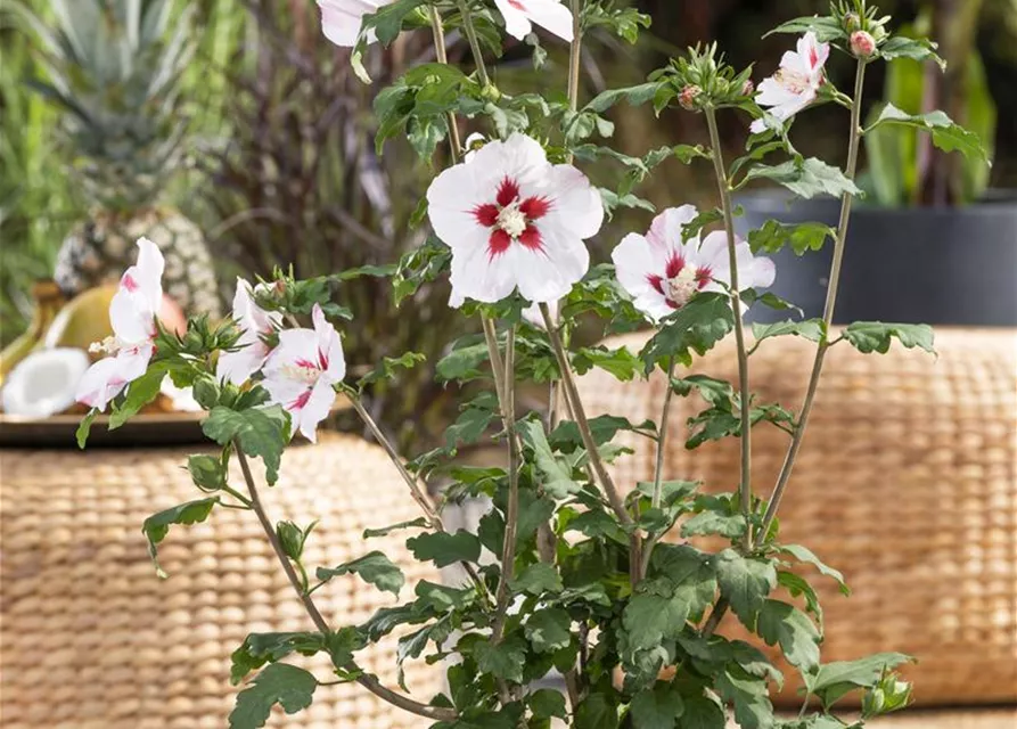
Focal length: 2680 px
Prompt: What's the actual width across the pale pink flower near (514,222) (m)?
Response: 0.10

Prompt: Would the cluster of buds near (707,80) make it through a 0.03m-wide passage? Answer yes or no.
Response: No.

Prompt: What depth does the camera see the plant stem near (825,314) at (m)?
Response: 1.66

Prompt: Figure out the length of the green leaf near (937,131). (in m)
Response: 0.07

